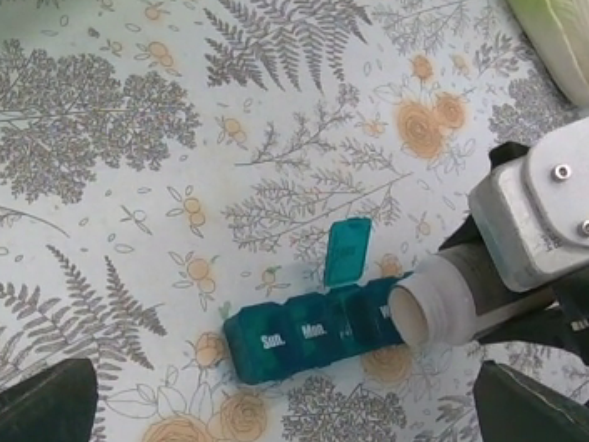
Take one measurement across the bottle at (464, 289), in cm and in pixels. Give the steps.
Real size: about 4.6 cm
Edges: (446, 250), (484, 333)
Size in the image = sqrt((484 - 446)^2 + (333 - 250)^2) = 91 px
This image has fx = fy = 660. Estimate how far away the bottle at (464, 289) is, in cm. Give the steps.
Distance = focal length * real size / size in the image = 660 * 4.6 / 91 = 33.4 cm
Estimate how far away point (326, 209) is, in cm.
40.8
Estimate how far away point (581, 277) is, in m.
0.209
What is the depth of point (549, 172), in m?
0.210
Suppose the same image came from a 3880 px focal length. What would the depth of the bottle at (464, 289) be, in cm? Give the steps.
Distance = focal length * real size / size in the image = 3880 * 4.6 / 91 = 196.1 cm
